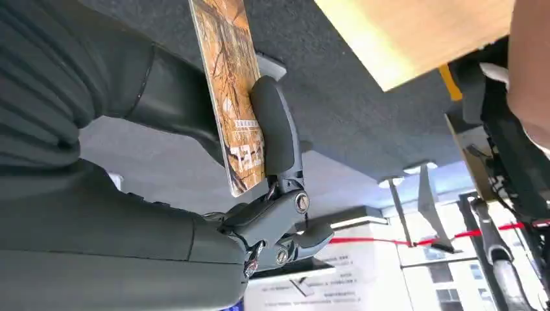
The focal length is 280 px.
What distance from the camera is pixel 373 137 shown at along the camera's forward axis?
2.337m

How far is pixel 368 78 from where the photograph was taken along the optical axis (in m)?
1.580

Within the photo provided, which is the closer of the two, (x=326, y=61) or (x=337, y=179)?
(x=326, y=61)

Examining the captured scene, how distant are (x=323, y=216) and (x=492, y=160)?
380.1cm

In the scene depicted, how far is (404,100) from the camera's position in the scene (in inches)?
72.75

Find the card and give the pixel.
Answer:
(230, 91)

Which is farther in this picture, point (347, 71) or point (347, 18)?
point (347, 71)

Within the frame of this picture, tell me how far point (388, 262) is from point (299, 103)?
393.1 cm

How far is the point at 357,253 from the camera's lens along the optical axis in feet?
14.933

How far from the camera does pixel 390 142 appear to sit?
2.506 m

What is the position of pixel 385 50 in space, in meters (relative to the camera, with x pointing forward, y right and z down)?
(0.406, 0.160, -0.155)

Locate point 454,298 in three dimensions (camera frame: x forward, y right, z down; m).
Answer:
(4.282, 2.769, 2.175)

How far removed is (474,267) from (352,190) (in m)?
2.380

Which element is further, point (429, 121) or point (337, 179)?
point (337, 179)

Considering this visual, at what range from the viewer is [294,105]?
173.5 cm

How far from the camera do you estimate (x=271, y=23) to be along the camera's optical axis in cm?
113.8

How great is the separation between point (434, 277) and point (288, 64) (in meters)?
4.655

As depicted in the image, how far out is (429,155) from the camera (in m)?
2.933
